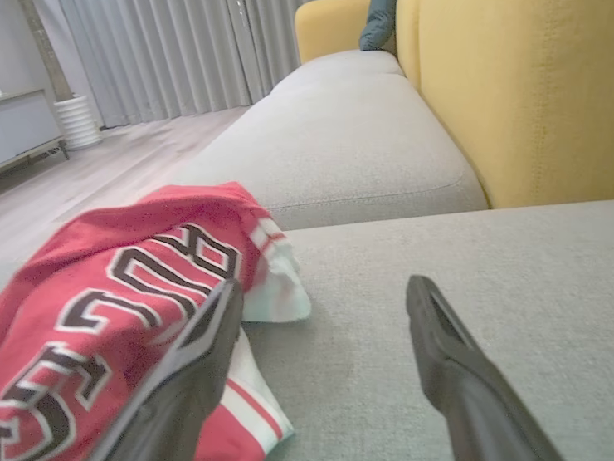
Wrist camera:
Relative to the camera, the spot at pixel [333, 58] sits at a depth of 2.3 meters.
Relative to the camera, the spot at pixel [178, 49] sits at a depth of 3.7 meters.
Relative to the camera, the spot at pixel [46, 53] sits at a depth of 3.1 meters.
